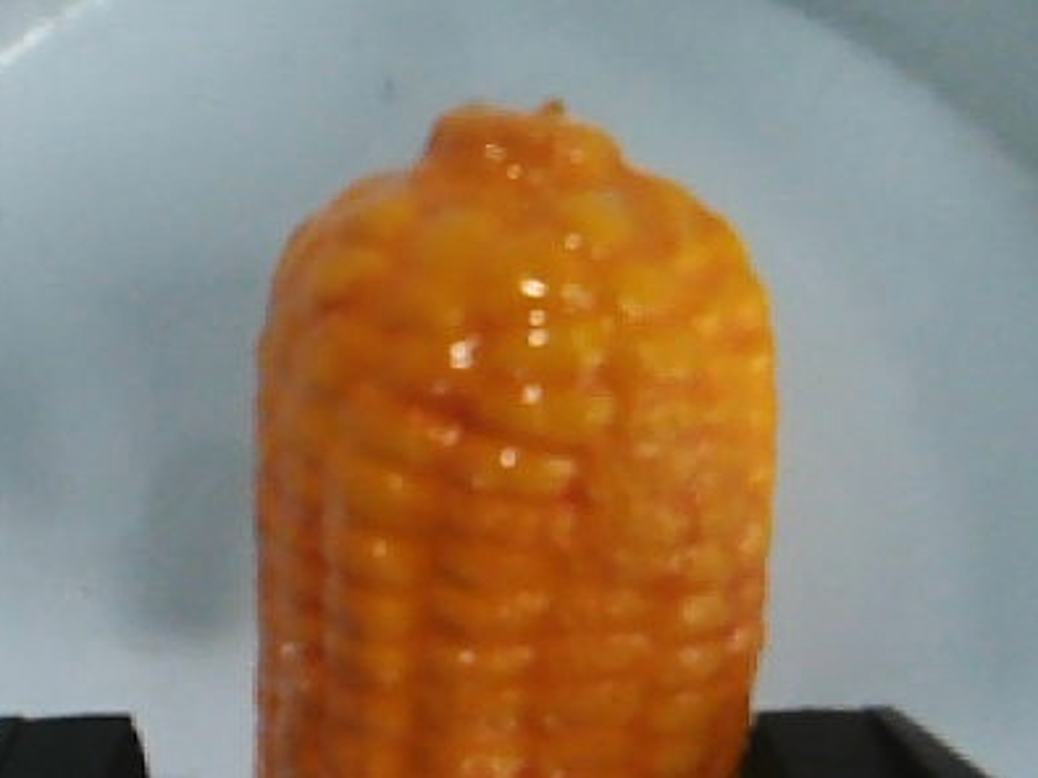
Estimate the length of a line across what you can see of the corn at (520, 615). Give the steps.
Physical span ≈ 4.1 cm
Edge pixels: (258, 615), (766, 615)
Span in pixels = 766 - 258 = 508 px
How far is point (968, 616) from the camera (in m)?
0.137
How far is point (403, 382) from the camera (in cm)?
9.0
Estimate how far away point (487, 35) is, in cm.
13.4
